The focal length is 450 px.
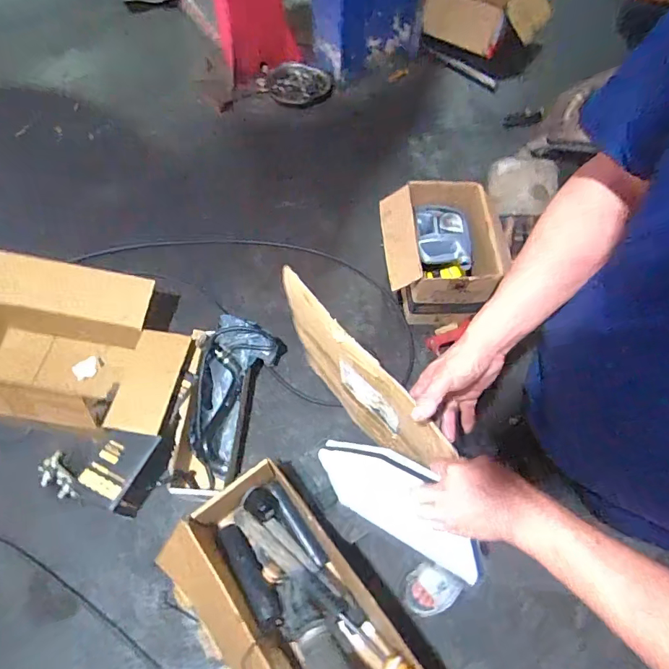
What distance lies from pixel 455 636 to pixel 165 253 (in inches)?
64.92

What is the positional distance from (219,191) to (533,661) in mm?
2229

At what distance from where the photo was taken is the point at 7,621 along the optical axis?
1276 millimetres

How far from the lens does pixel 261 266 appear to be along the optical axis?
70.64 inches

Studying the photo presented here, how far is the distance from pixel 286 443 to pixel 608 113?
126.5cm

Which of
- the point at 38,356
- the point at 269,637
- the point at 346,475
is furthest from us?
the point at 38,356

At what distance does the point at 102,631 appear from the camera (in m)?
1.253

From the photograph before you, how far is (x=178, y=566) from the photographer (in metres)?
1.290

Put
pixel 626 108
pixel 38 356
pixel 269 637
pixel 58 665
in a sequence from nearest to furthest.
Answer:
1. pixel 626 108
2. pixel 269 637
3. pixel 58 665
4. pixel 38 356

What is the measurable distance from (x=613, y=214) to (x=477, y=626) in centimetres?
125.8

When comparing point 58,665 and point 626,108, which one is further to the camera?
point 58,665

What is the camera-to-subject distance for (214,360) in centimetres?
148.0

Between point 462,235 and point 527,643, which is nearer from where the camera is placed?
point 527,643

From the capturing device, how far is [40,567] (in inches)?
52.09

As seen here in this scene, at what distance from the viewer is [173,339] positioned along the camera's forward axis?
1472 mm

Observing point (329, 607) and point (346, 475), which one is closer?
point (346, 475)

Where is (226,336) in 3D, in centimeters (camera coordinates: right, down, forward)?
(-35.6, 0.6, 148.0)

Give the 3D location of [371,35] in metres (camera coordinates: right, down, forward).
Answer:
(0.200, -1.608, 2.417)

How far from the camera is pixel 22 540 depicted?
1346 mm

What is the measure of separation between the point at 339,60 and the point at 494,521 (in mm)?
2567

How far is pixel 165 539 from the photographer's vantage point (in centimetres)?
132.4

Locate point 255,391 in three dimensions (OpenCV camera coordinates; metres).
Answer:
(-0.268, 0.192, 1.521)

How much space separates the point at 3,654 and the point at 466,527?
145.4cm
